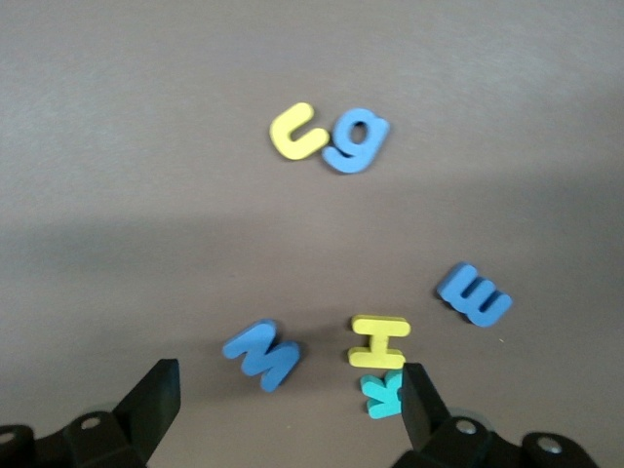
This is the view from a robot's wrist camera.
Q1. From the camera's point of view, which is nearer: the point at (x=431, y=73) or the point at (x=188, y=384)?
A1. point at (x=431, y=73)

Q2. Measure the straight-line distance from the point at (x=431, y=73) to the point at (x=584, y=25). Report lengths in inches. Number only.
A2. 3.1

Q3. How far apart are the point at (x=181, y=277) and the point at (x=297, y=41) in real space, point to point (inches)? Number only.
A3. 5.4

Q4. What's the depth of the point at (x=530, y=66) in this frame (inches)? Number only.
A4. 7.4

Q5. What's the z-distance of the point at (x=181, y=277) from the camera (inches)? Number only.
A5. 8.1

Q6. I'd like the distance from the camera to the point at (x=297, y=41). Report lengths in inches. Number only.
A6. 7.2

